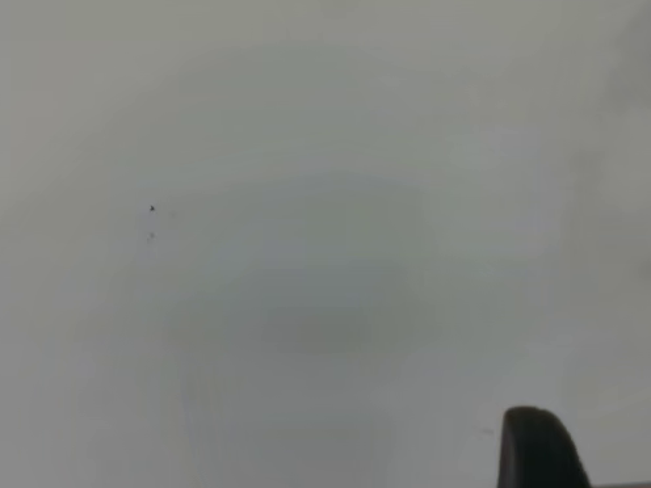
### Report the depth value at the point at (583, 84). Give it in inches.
about 22.6 inches

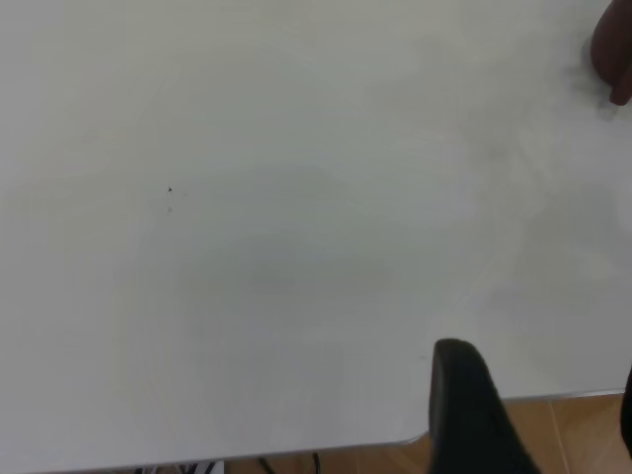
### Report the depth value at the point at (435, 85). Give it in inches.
about 22.9 inches

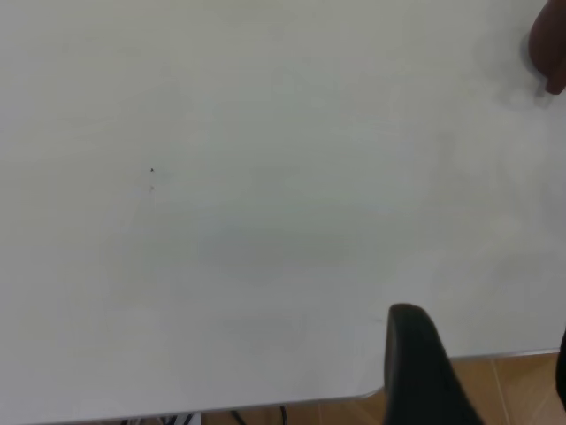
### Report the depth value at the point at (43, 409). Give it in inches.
about 17.6 inches

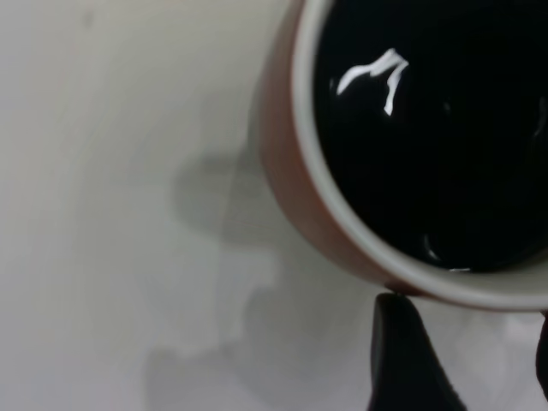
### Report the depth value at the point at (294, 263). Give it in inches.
about 7.1 inches

